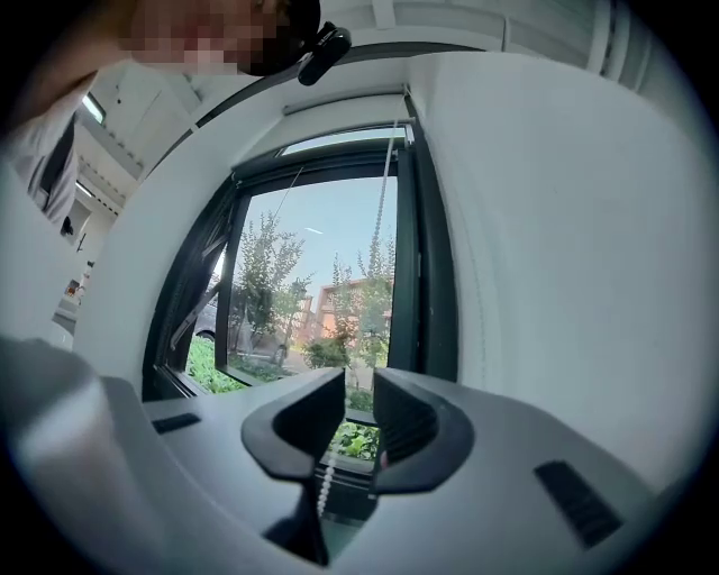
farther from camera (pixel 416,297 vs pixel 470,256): pixel 416,297
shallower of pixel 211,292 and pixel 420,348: pixel 420,348
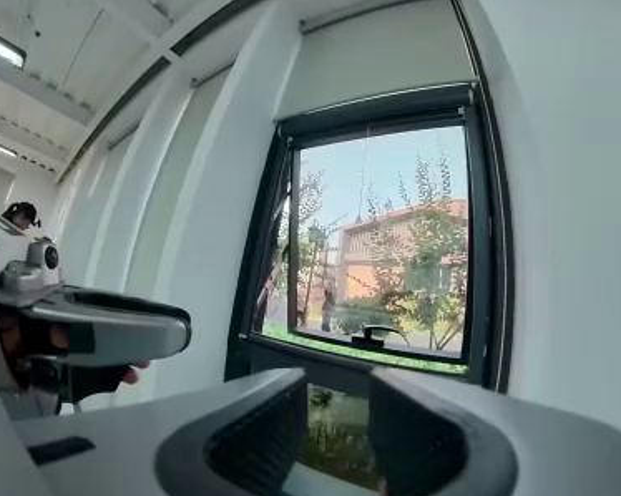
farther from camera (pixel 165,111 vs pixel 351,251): pixel 165,111
